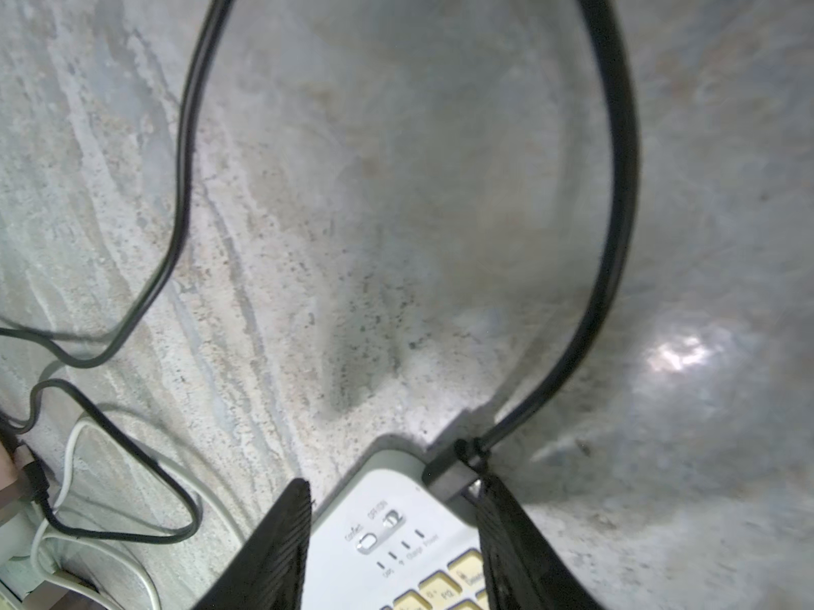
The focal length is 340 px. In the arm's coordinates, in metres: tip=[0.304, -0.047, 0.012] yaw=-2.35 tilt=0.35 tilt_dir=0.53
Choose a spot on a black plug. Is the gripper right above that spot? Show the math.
Black plug: at (447, 475)
Spot straight below the gripper: (395, 480)
Error right in the image ≈ 0.015 m
Error up in the image ≈ 0.008 m
Image right, in the arm's axes = (cos(yaw), sin(yaw)) = (cos(-2.35), sin(-2.35)) = (-0.703, -0.711)
Image up, in the arm's axes = (-sin(yaw), cos(yaw)) = (0.711, -0.703)
Move = error right × image right + error up × image up = 0.015 × (-0.703, -0.711) + 0.008 × (0.711, -0.703) = (-0.005, -0.016) m
Goal = tip + move = (0.304, -0.047) + (-0.005, -0.016) = (0.299, -0.063) m
Length of the move = √((-0.005)² + (-0.016)²) = 0.017 m
Lined up (within 0.02 m)? 0.017 < 0.02, so yes
